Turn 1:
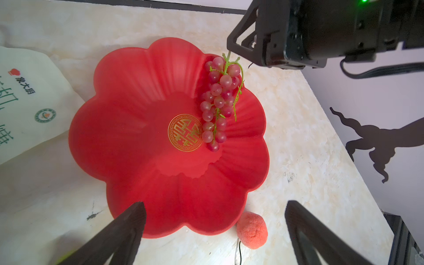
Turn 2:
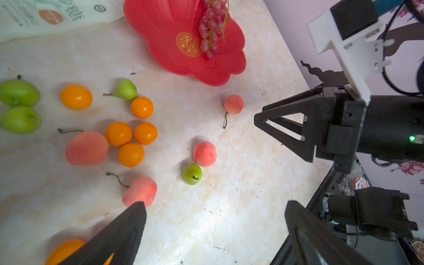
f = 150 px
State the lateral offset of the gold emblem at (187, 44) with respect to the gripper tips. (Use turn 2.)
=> 5.5 centimeters left
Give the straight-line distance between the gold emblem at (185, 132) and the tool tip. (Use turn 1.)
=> Roughly 15.6 centimeters
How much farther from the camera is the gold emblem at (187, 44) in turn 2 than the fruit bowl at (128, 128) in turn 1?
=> 14.2 centimeters
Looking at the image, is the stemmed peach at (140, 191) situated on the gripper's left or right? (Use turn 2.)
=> Left
